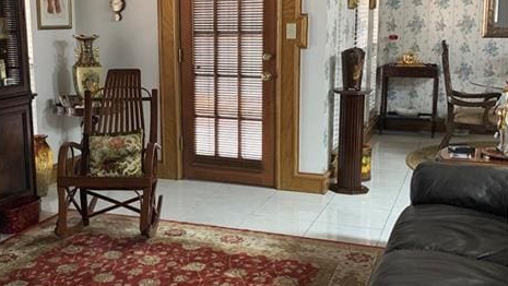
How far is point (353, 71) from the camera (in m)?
4.590
